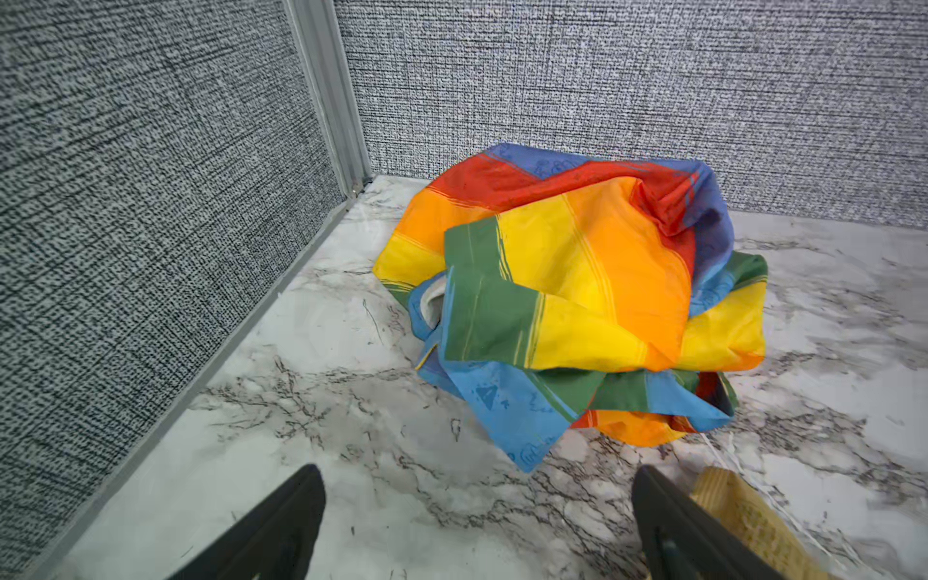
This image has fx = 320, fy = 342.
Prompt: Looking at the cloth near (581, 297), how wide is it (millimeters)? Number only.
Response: 230

